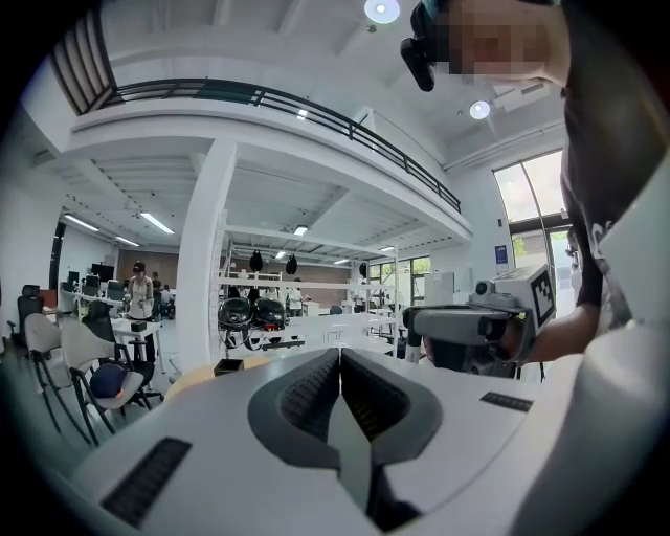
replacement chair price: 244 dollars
<question>Say whether the white pillar near <199, 262> sits closer to the lens than point <450, 152> does.</question>
<answer>yes</answer>
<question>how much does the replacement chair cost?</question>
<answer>244 dollars</answer>
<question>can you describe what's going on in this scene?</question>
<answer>it's a fisheye view from a gripper in a bright, white indoor workspace with a railed upper level. someone in a dark top stands close on the right by a handheld device, and another person is further back on the left near some desks and chairs.</answer>
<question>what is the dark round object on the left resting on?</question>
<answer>it's resting on the seat of a light grey chair.</answer>
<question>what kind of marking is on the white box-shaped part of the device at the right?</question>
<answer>a black and white square code pattern</answer>
